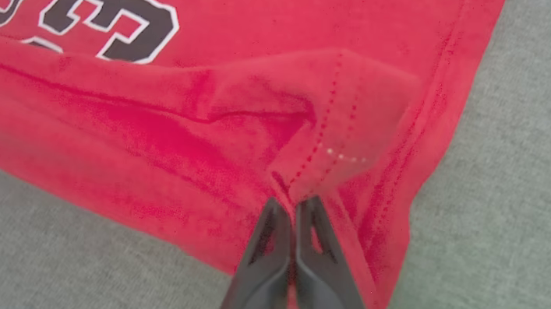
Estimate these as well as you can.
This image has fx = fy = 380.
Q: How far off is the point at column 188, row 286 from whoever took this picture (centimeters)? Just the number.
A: 15.2
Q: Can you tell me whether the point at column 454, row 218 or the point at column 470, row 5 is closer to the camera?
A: point at column 454, row 218
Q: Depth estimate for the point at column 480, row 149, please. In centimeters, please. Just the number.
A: 15.5
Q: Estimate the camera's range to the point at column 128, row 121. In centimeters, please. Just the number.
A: 15.9
